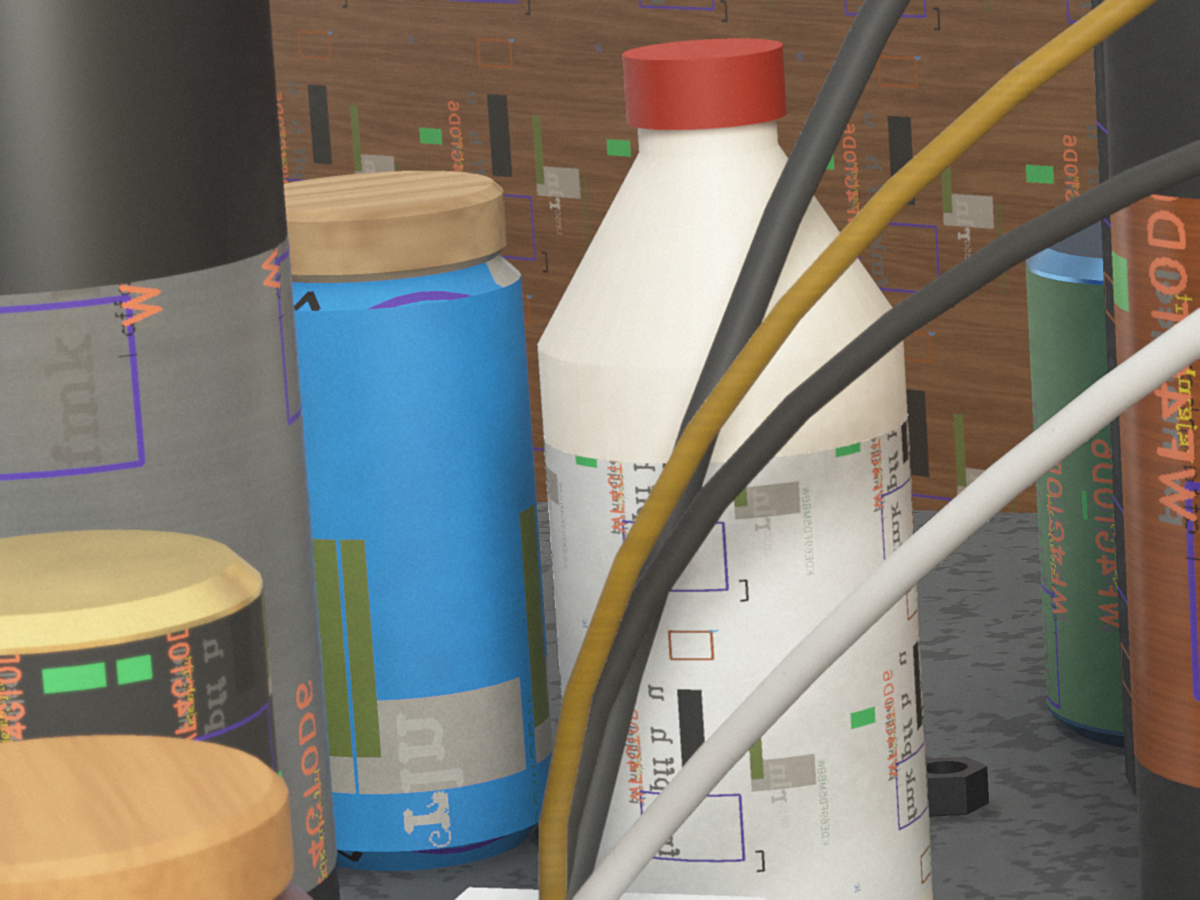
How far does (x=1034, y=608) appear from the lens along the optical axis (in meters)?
1.20

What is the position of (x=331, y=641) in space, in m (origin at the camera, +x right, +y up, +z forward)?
(-0.056, -0.040, 0.993)

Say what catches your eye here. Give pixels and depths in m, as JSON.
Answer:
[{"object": "bottle", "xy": [774, 542], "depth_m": 0.880}, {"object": "nut", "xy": [956, 785], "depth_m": 1.018}]

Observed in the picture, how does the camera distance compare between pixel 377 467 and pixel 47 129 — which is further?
pixel 377 467

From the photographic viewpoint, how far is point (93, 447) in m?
0.81

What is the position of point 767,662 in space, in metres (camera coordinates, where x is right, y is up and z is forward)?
(0.031, -0.039, 0.884)

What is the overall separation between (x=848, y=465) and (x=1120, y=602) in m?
0.16

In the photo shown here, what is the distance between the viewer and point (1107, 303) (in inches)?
39.85

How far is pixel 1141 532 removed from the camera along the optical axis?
0.89 meters

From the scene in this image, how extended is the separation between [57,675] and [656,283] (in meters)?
0.20

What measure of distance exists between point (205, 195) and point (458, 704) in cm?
20.3

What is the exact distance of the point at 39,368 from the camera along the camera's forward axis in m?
0.81

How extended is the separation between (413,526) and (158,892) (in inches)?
14.01

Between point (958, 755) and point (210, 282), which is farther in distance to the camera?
point (958, 755)

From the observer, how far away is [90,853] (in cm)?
63.1

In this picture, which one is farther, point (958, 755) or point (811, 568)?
point (958, 755)

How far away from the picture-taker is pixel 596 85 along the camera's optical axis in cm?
519.5

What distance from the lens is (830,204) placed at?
196.90 inches
